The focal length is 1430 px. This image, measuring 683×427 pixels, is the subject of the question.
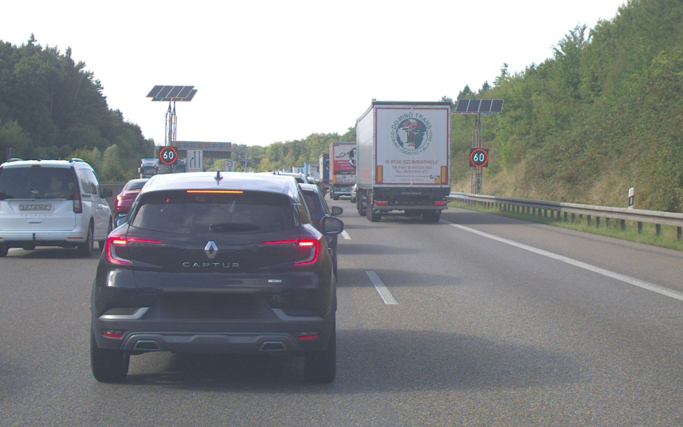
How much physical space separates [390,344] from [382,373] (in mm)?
1864

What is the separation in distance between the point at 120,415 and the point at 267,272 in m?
1.40

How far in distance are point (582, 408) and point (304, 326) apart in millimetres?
1967

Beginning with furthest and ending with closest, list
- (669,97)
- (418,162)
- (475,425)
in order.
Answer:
(669,97), (418,162), (475,425)

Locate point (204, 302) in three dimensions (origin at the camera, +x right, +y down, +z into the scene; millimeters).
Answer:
(-938, 606, 9815)

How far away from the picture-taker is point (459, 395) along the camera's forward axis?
10.1 m

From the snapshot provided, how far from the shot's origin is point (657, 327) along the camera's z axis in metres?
14.6

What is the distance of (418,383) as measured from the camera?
1071 centimetres

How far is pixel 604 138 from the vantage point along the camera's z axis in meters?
62.7

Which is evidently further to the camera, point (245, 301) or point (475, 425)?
point (245, 301)

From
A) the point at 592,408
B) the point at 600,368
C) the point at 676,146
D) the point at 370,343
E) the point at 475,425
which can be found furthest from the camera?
the point at 676,146

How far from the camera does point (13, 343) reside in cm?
1296

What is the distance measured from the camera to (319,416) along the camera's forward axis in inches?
369

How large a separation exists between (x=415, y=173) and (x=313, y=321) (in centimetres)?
3660

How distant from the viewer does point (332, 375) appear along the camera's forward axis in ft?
33.3

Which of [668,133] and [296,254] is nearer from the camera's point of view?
[296,254]

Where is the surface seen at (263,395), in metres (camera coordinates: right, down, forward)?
(-0.55, 1.27, 10.06)

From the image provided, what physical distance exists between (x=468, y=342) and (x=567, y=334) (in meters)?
1.21

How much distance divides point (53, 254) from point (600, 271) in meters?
10.4

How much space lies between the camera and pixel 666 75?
250 feet

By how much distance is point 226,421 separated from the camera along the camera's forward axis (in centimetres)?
893

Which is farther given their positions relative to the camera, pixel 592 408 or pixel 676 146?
pixel 676 146

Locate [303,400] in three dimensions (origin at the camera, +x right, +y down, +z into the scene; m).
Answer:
(-0.26, 1.29, 9.92)
